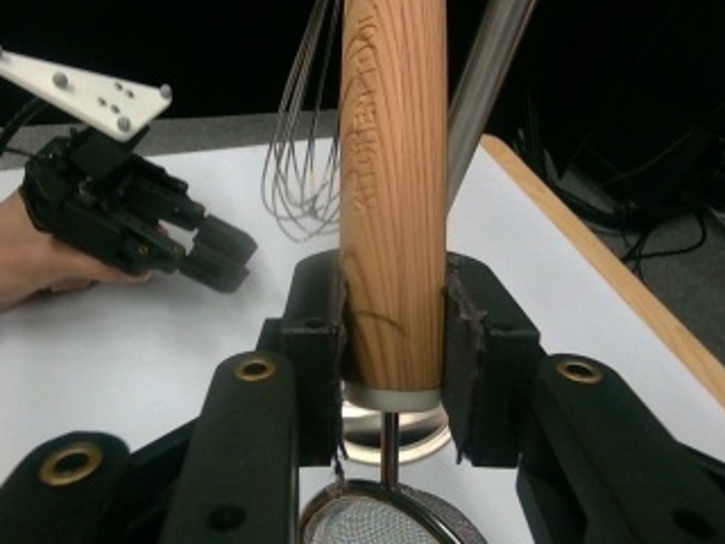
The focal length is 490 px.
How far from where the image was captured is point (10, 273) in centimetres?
28.9

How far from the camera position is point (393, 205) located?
92mm

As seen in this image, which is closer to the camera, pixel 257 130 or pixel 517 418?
pixel 517 418

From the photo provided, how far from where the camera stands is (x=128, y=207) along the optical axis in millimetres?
318

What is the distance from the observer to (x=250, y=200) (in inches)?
17.52

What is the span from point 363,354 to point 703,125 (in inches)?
58.59

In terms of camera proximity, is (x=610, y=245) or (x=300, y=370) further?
(x=610, y=245)

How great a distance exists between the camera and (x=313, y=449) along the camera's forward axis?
7.8 centimetres

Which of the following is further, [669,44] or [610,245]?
[610,245]

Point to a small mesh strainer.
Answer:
(374, 517)

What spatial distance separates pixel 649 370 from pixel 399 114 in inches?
15.65

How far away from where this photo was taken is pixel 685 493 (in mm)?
52

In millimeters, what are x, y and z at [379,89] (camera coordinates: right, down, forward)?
(3, -35, 94)

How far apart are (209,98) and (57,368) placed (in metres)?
1.162

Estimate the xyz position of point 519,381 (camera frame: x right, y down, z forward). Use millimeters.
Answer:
(24, 17, 76)

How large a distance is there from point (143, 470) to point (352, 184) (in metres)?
0.060

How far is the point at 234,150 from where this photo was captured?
0.487 meters

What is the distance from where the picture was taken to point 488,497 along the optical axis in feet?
1.020
